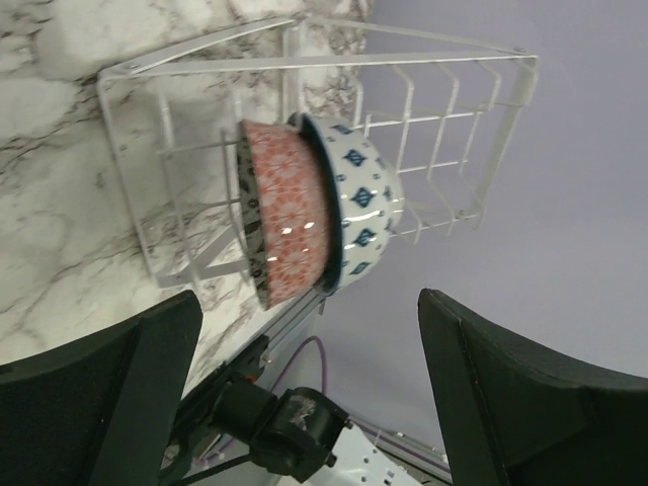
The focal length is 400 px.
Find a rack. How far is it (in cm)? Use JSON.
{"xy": [176, 101], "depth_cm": 26.3}
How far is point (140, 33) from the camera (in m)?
0.22
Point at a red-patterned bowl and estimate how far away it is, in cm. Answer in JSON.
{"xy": [287, 223], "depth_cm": 19.7}
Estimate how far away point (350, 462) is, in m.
0.41
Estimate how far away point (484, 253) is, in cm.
59.2
